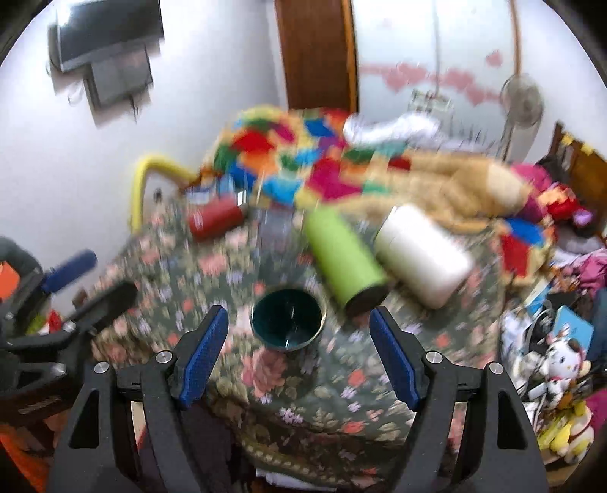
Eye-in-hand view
Which of these two is further from the camera: the point at <375, 175>, the point at <179, 172>? the point at <179, 172>
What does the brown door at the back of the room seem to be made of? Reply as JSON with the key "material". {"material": "wood"}
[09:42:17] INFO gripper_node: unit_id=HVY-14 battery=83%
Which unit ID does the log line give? HVY-14
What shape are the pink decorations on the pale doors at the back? Hearts
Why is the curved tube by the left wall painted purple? It's yellow, not purple.
